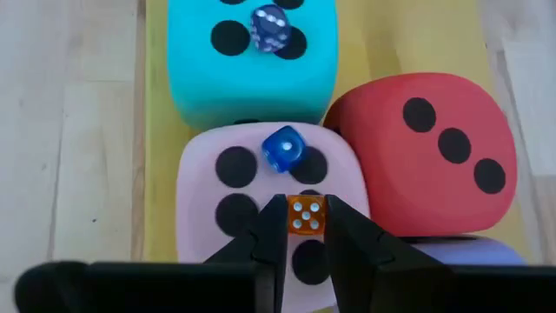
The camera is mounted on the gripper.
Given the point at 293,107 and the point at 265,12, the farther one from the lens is the point at 293,107.
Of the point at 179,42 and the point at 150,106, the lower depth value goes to the point at 179,42.
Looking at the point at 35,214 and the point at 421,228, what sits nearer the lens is the point at 421,228.
